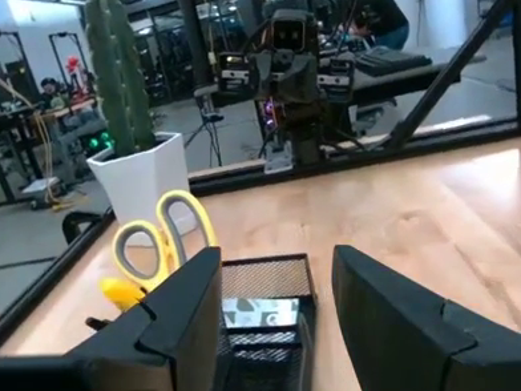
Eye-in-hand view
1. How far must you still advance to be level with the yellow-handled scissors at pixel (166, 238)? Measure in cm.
18.1 centimeters
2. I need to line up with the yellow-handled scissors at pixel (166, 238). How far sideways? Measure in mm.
left 59 millimeters
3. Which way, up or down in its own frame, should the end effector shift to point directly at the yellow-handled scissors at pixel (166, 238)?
down
